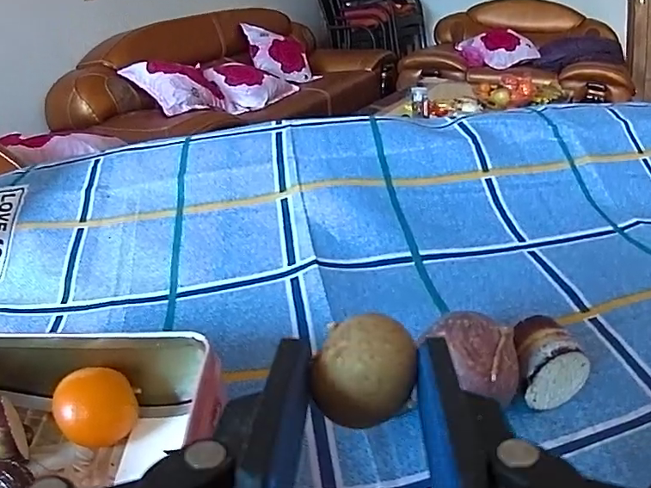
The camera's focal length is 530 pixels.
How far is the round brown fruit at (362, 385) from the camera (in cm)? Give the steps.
Actual size ~ 2.6 cm
Edge pixels: (360, 428), (366, 314)
Apparent size = sqrt((366 - 360)**2 + (428 - 314)**2) = 114 px
Depth = focal length * actual size / apparent size = 530 * 2.6 / 114 = 12.1 cm
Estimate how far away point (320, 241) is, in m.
0.337
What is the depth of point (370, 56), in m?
3.472
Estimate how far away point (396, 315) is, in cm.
27.7
